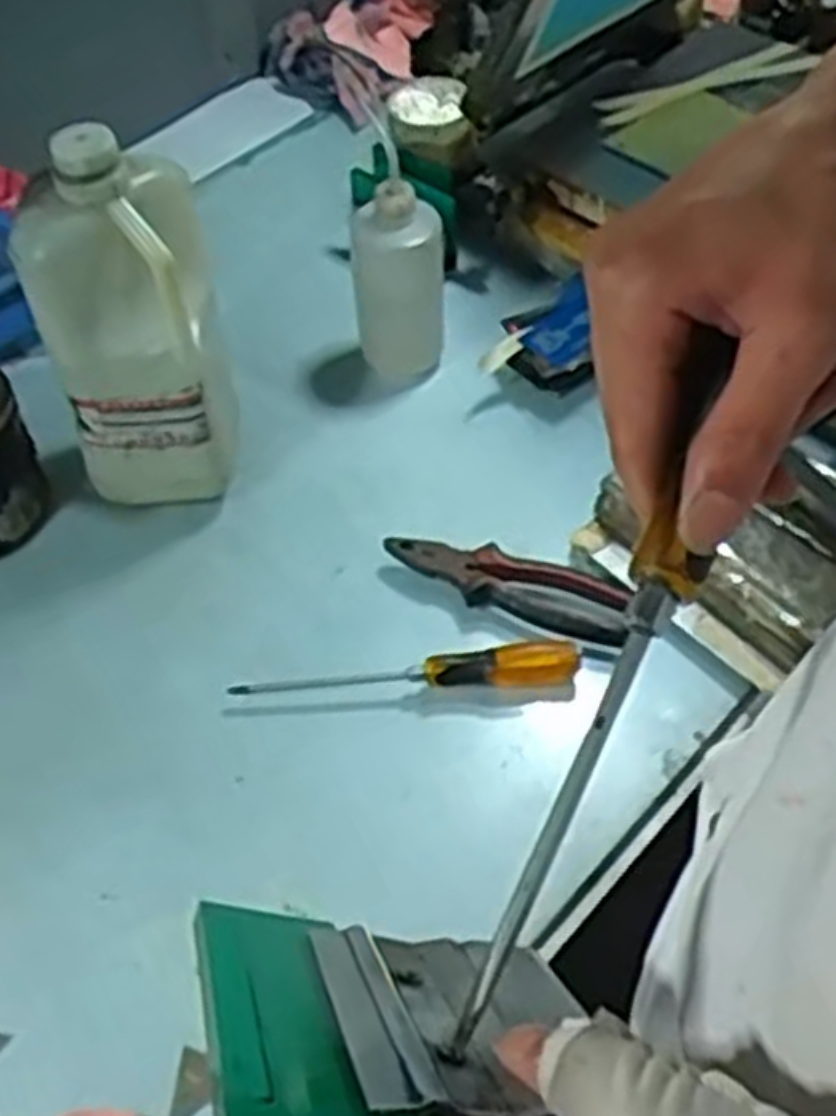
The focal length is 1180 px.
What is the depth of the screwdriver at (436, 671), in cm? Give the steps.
Opposite edges: (228, 687), (574, 680)
True size across the line of sight ≈ 24.2 cm
Apparent size = √((574 − 228)² + (687 − 680)²) = 346 px
Depth = focal length × true size / apparent size = 1180 × 24.2 / 346 = 82.5 cm
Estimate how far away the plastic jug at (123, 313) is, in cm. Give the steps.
Opposite edges: (79, 122), (167, 504)
True size across the line of sight ≈ 28.5 cm
Apparent size = √((167 − 79)² + (504 − 122)²) = 392 px
Depth = focal length × true size / apparent size = 1180 × 28.5 / 392 = 85.8 cm
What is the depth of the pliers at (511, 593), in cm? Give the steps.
Opposite edges: (382, 542), (627, 624)
True size across the line of sight ≈ 19.1 cm
Apparent size = √((627 − 382)² + (624 − 542)²) = 258 px
Depth = focal length × true size / apparent size = 1180 × 19.1 / 258 = 87.4 cm
